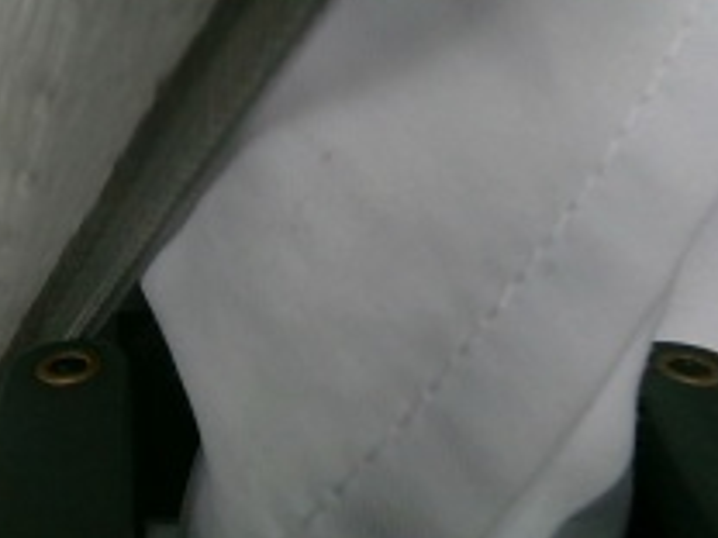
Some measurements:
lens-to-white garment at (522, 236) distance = 61 millimetres
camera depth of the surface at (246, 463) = 67 millimetres
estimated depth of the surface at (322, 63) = 66 millimetres
